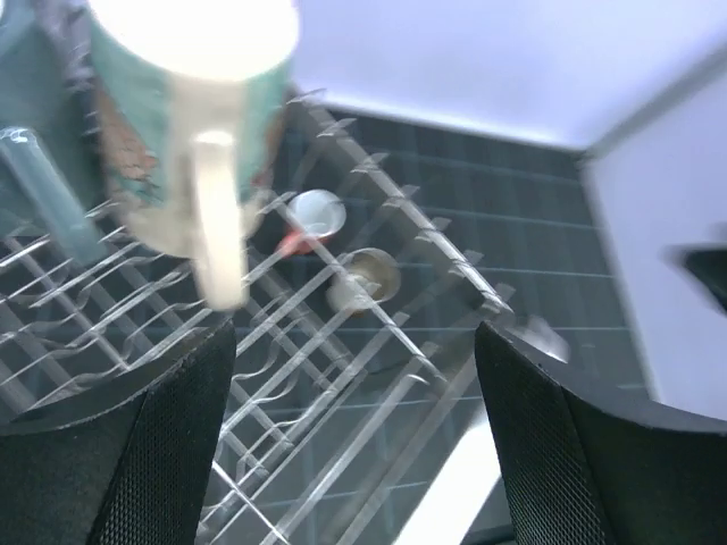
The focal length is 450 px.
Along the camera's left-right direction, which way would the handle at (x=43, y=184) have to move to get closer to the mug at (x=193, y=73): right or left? right
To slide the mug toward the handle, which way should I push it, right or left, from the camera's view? left
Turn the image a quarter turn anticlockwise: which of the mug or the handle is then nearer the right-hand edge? the handle
